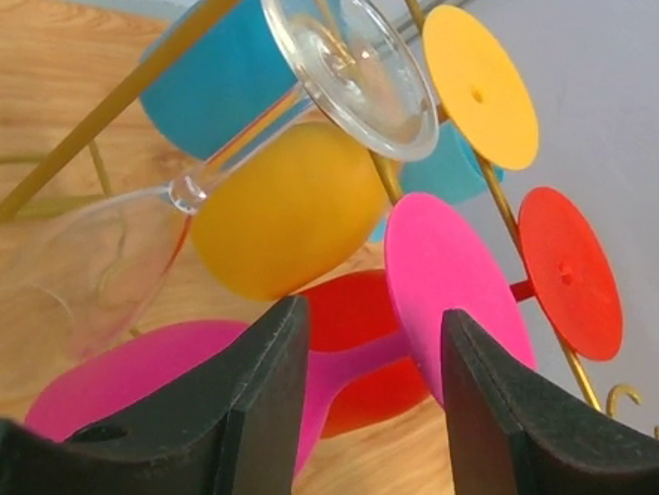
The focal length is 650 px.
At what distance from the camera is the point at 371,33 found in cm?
19.0

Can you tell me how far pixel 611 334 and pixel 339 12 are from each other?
0.556 ft

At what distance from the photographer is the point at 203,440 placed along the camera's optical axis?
0.072m

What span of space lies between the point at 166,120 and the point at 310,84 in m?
0.197

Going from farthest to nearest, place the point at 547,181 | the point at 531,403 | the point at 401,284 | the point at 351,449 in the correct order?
the point at 547,181 → the point at 351,449 → the point at 401,284 → the point at 531,403

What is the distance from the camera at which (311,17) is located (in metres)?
0.170

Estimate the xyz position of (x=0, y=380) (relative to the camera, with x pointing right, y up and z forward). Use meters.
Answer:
(-0.195, -0.079, 0.398)

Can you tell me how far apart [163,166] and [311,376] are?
413mm

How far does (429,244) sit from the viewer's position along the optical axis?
0.573 feet

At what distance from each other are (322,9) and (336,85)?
0.086ft

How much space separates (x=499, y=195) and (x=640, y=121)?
1.841ft

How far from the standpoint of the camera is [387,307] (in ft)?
0.982

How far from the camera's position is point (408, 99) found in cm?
18.9

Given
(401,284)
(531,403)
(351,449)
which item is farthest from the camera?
(351,449)

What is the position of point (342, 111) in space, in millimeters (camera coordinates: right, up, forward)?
(4, 34, 161)

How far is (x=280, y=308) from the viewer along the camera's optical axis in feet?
0.461

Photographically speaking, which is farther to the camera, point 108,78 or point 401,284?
point 108,78

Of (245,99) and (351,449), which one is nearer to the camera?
(245,99)

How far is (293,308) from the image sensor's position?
140 millimetres

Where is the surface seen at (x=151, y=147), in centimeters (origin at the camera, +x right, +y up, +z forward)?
(-15.2, 8.7, 56.6)

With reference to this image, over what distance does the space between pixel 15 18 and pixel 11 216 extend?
6.99 inches

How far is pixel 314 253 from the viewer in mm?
312

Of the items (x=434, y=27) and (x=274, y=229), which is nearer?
(x=434, y=27)
